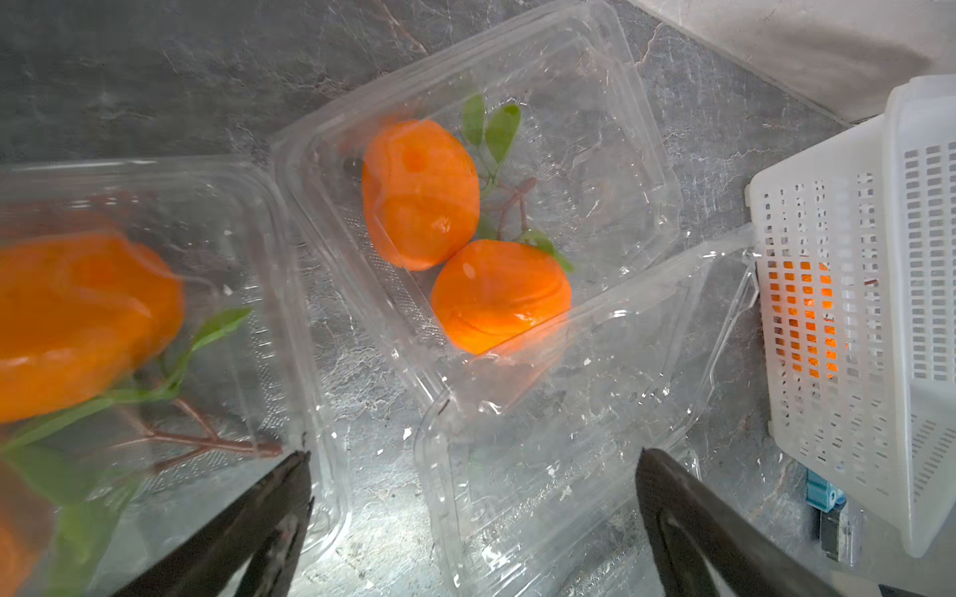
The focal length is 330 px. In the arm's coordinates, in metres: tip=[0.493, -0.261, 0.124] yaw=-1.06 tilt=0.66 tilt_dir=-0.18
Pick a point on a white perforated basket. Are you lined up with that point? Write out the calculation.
White perforated basket: at (851, 206)
Going straight down, the gripper lands at: (395, 387)
Gap right in the image ~ 0.321 m
Gap up in the image ~ 0.108 m
Image right, in the arm's axes = (cos(yaw), sin(yaw)) = (cos(-1.06), sin(-1.06)) = (0.489, -0.872)
Image up, in the arm's axes = (-sin(yaw), cos(yaw)) = (0.872, 0.489)
Move = gap right * image right + gap up * image up = 0.321 * (0.489, -0.872) + 0.108 * (0.872, 0.489) = (0.251, -0.227) m
Goal = tip + move = (0.493, -0.261) + (0.251, -0.227) = (0.744, -0.488) m
Distance to move = sqrt(0.251**2 + (-0.227)**2) = 0.338 m
Lined up (within 0.02 m)? 0.338 >= 0.02, so no
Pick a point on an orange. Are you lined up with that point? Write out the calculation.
Orange: at (419, 175)
Going straight down, the gripper lands at: (395, 387)
Gap right in the image ~ -0.004 m
Gap up in the image ~ 0.093 m
Image right, in the arm's axes = (cos(yaw), sin(yaw)) = (cos(-1.06), sin(-1.06)) = (0.489, -0.872)
Image up, in the arm's axes = (-sin(yaw), cos(yaw)) = (0.872, 0.489)
Move = gap right * image right + gap up * image up = -0.004 * (0.489, -0.872) + 0.093 * (0.872, 0.489) = (0.079, 0.049) m
Goal = tip + move = (0.493, -0.261) + (0.079, 0.049) = (0.572, -0.212) m
Distance to move = sqrt(0.079**2 + 0.049**2) = 0.093 m
Lined up (within 0.02 m)? 0.093 >= 0.02, so no
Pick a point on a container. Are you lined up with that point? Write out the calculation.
Container: at (200, 208)
Going straight down, the gripper lands at: (395, 387)
Gap right in the image ~ -0.086 m
Gap up in the image ~ 0.085 m
Image right, in the arm's axes = (cos(yaw), sin(yaw)) = (cos(-1.06), sin(-1.06)) = (0.489, -0.872)
Image up, in the arm's axes = (-sin(yaw), cos(yaw)) = (0.872, 0.489)
Move = gap right * image right + gap up * image up = -0.086 * (0.489, -0.872) + 0.085 * (0.872, 0.489) = (0.032, 0.117) m
Goal = tip + move = (0.493, -0.261) + (0.032, 0.117) = (0.525, -0.144) m
Distance to move = sqrt(0.032**2 + 0.117**2) = 0.121 m
Lined up (within 0.02 m)? 0.121 >= 0.02, so no
